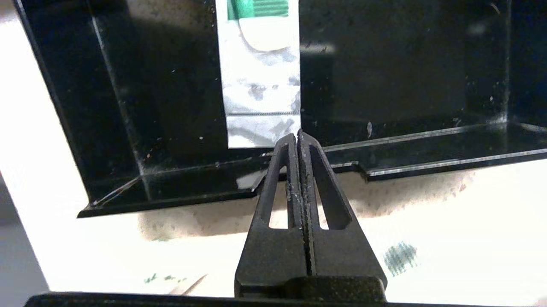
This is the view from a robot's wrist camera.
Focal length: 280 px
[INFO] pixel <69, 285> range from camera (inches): 7.7
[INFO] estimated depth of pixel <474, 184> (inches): 5.9
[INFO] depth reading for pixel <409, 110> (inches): 5.6
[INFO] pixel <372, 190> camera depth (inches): 6.3
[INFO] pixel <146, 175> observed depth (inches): 6.4
